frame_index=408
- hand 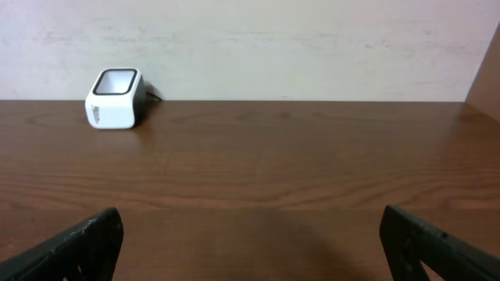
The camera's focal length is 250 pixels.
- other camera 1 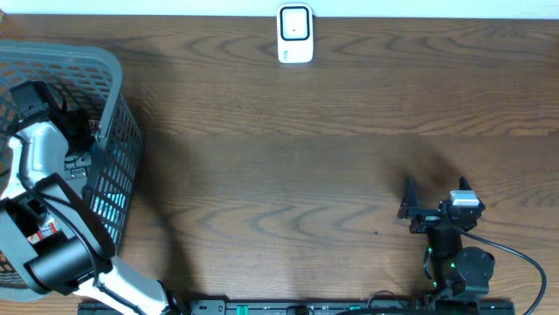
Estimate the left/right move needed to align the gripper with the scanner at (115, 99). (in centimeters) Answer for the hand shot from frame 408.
24.3 cm to the left
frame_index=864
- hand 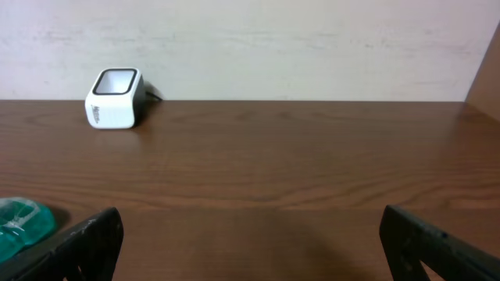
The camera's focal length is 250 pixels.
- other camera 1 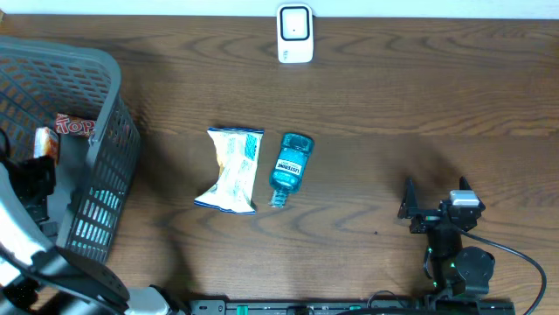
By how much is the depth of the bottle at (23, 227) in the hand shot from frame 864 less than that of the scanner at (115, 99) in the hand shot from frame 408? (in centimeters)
20.8 cm
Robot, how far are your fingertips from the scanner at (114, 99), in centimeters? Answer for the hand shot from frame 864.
About 44.9 cm
